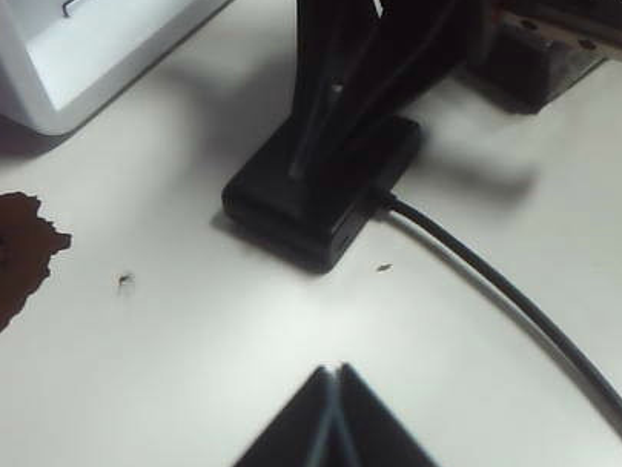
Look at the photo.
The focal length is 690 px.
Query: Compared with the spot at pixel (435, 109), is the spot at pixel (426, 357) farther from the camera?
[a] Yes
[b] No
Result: [b]
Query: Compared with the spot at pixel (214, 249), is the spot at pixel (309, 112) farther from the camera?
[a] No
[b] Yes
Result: [a]
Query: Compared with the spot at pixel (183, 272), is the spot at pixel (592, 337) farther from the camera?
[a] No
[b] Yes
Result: [a]
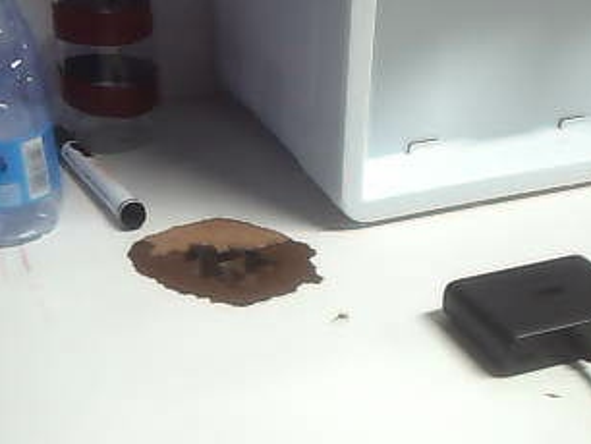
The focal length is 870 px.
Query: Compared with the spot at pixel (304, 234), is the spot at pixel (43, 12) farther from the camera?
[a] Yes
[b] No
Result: [a]
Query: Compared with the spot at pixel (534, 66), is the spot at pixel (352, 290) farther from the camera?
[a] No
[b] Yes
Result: [a]
